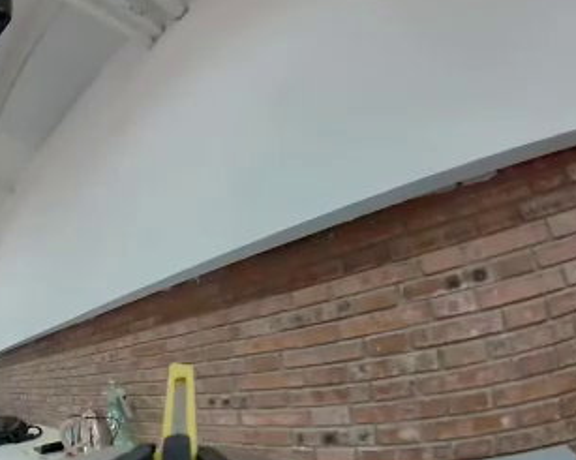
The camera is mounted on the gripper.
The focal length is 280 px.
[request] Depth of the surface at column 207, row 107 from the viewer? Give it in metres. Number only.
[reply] 1.032
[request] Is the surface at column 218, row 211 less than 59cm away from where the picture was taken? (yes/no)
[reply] No.
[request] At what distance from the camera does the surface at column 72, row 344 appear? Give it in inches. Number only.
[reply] 48.0
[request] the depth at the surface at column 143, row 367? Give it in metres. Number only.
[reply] 0.982
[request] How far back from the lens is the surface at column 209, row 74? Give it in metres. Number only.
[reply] 1.087
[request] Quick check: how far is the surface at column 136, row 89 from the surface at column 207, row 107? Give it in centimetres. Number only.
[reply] 59.6
